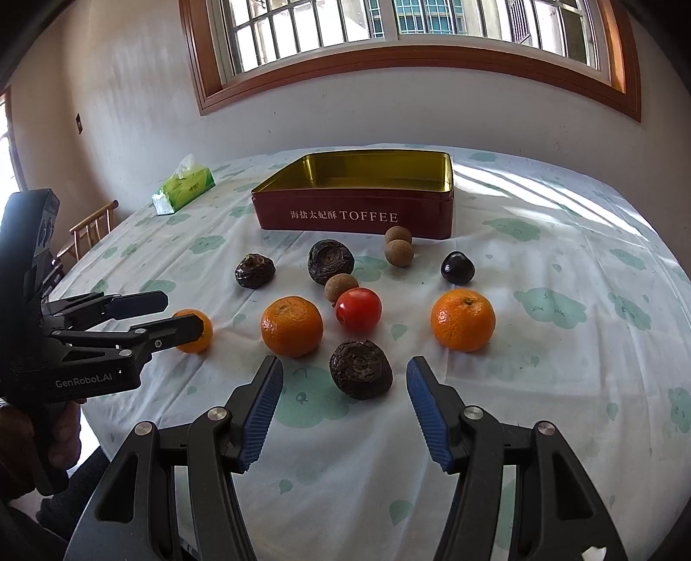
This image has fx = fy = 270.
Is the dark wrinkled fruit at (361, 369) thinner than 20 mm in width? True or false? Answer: false
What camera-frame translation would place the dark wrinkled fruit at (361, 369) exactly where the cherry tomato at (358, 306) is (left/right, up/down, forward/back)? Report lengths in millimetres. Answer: left: 0 mm; up: 33 mm; forward: 29 mm
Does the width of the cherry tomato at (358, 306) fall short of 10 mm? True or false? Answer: false
